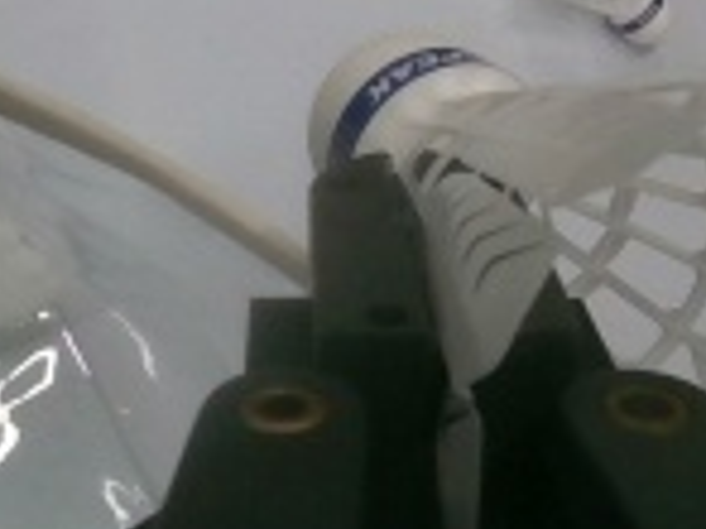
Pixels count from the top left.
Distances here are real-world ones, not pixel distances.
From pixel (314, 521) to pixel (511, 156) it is 6 centimetres.
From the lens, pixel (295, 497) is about 7 centimetres away.
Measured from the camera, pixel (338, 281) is 9 centimetres away.
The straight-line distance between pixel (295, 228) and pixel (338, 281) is 31 centimetres.
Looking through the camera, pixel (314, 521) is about 6 centimetres away.
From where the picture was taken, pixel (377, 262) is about 9 centimetres away.
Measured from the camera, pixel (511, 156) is 12 centimetres away.
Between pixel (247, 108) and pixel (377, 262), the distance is 32 centimetres.
